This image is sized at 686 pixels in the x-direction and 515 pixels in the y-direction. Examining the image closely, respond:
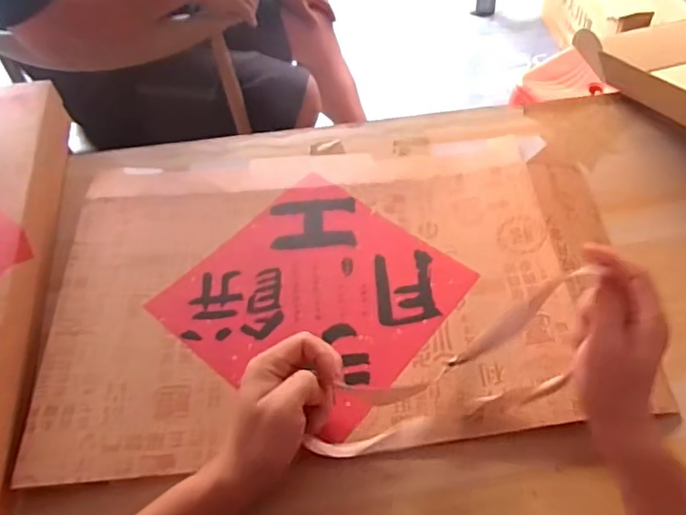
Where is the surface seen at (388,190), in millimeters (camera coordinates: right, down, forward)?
(53, -76, 645)

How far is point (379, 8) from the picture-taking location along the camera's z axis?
7.153 ft

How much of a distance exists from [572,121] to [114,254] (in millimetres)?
559

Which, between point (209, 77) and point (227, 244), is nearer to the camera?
point (227, 244)

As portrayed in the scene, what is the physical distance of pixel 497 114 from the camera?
0.713 metres

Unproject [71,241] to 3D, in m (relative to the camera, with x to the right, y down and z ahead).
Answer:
(-0.280, -0.017, 0.623)

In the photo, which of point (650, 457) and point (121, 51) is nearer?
point (650, 457)

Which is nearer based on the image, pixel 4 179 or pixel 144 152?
pixel 4 179

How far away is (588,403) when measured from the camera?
16.00 inches

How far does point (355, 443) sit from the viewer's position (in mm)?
472

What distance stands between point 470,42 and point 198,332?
1.942m

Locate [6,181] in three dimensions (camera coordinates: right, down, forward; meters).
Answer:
(-0.337, -0.076, 0.614)

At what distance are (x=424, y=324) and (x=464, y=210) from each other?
0.494 feet

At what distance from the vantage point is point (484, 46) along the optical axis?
2146 mm

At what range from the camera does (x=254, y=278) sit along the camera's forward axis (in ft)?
1.937

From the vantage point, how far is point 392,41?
2.086 m

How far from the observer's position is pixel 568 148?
2.203 feet

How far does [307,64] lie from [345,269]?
955mm

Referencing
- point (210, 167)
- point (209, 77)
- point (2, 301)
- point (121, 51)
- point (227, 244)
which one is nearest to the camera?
point (2, 301)

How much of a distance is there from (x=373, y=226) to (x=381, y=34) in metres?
1.671

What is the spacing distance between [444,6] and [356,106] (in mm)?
1038

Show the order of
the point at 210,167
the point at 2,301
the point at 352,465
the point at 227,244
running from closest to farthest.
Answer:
the point at 352,465 < the point at 2,301 < the point at 227,244 < the point at 210,167

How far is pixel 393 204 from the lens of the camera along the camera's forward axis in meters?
0.634
